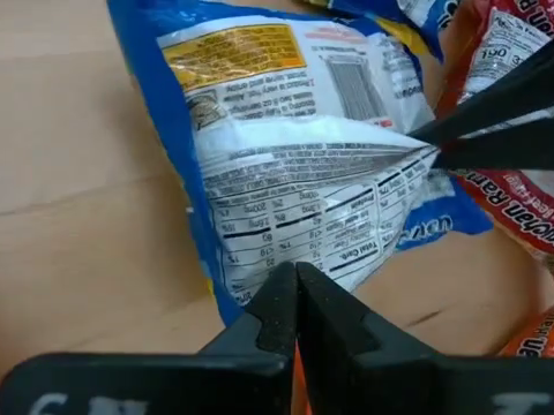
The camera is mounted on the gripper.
**Question:** what depth is point <79, 114> at
**Answer:** It's about 12.6 cm away.

**Question:** For this image, determine the depth of point <345, 206>.
**Answer:** About 12.5 cm.

**Question:** Depth to point <390, 319>, please.
**Answer:** I'd say 18.4 cm.

**Question:** From where the camera is, is point <289, 140> the more distant one compared to point <474, 284>?
**Answer:** no

**Question:** how about point <287, 42>, is it farther than 30 cm from the camera
**Answer:** no

**Question:** Give me the range from the camera to point <510, 288>.
**Answer:** Estimated at 22.7 cm.

**Question:** How far off is point <345, 206> from point <287, 42>?
**Answer:** That's roughly 5.7 cm.

